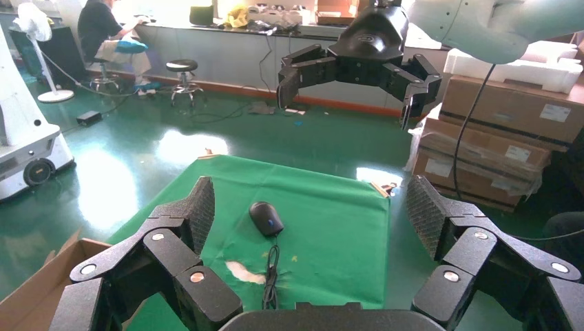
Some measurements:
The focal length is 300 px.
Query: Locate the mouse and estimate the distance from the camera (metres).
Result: column 266, row 217, 0.70 meters
